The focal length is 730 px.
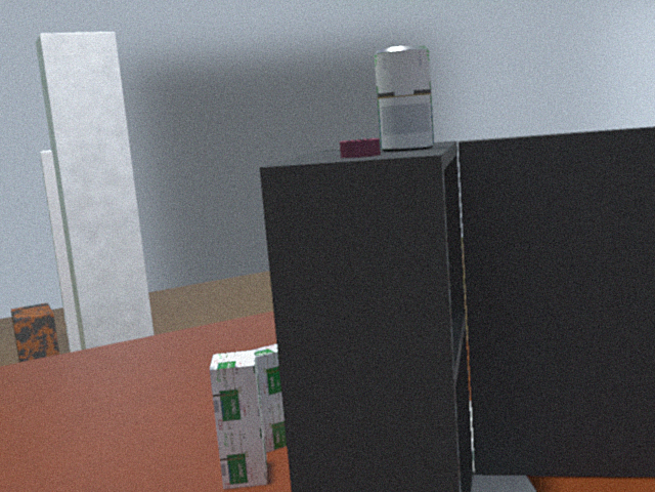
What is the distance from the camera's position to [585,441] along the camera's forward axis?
41.93 inches

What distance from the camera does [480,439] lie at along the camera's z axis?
1.093m

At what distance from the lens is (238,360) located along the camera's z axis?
1.128m

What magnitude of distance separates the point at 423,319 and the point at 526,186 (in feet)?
1.076

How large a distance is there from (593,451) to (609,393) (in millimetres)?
93

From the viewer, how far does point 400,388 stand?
2.649 ft

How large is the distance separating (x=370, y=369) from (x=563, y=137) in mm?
434

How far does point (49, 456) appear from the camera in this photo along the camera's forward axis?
1.301 m

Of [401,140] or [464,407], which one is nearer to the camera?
[401,140]

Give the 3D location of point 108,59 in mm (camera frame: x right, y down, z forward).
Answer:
(-765, -650, 2542)

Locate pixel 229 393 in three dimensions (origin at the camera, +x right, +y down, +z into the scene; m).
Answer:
(-0.149, 0.224, 1.106)

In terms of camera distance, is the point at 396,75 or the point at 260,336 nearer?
the point at 396,75

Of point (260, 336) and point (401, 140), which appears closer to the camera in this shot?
point (401, 140)

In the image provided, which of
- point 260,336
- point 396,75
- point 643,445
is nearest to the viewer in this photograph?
point 396,75

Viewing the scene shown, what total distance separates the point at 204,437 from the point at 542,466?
59.9 centimetres

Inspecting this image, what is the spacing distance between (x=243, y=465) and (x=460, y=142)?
1.933 ft

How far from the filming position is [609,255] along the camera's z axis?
3.314 ft

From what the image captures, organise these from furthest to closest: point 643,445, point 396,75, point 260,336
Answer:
1. point 260,336
2. point 643,445
3. point 396,75

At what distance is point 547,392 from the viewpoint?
1062 mm

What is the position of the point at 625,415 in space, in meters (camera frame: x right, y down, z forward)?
(0.430, 0.244, 1.048)

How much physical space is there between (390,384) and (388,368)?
1.9 centimetres

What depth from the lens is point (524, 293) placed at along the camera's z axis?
1041mm

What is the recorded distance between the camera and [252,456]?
3.692 ft
